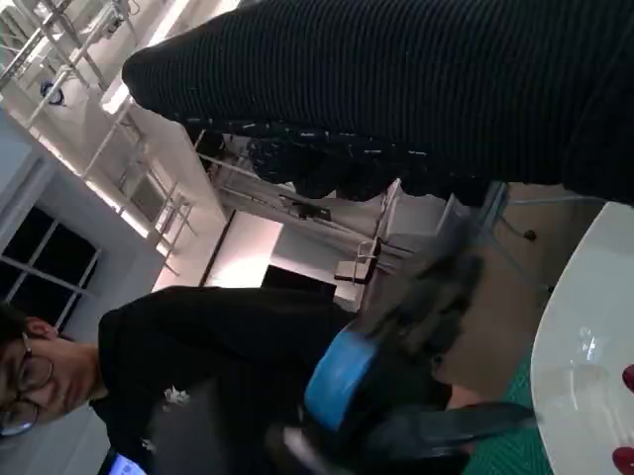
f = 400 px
Operator: Find the difference in distance from the camera, the person at (199, 367) versus the glove at (416, 89).
[A] 20.5 in
[B] 87.2 in
[C] 42.3 in
[D] 9.9 in
Robot: [A]
Operator: Find the difference in distance from the camera, the surface at (293, 373) versus the surface at (541, 42).
[A] 20.8 in
[B] 10.0 in
[C] 4.8 in
Robot: [A]
Operator: Find the difference in distance from the camera, the surface at (56, 401) versus the surface at (513, 106).
[A] 8.9 in
[B] 13.4 in
[C] 20.2 in
Robot: [C]
Operator: What's the camera's distance to the surface at (256, 69)?
[A] 3.0 in
[B] 6.4 in
Robot: [A]
